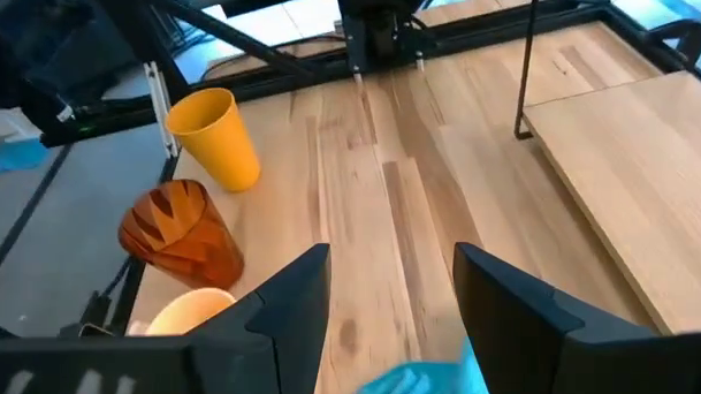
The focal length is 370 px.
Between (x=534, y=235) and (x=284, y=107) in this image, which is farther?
(x=284, y=107)

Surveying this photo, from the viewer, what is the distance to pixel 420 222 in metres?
0.44

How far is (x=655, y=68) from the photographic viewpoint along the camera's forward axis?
0.53m

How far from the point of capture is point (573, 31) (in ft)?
2.05

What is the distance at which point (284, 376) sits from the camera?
63 mm

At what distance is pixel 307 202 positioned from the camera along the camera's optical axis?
1.624ft

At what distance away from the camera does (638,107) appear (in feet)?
1.38

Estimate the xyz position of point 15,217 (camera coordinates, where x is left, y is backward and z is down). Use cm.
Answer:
(183.6, -208.8, 11.0)

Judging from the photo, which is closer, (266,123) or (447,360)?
(447,360)

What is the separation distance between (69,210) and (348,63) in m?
2.05

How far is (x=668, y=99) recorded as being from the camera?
0.42 meters

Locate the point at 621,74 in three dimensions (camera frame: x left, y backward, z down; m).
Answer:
(-0.401, -0.533, -0.182)

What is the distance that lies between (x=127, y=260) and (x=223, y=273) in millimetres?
168

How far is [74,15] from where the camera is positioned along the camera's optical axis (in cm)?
78.6

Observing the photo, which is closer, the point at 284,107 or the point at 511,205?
the point at 511,205

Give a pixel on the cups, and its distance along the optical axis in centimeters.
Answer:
(216, 136), 44.6 centimeters

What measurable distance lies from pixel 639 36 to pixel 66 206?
251.1 cm

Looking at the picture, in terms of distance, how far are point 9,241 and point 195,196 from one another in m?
2.23
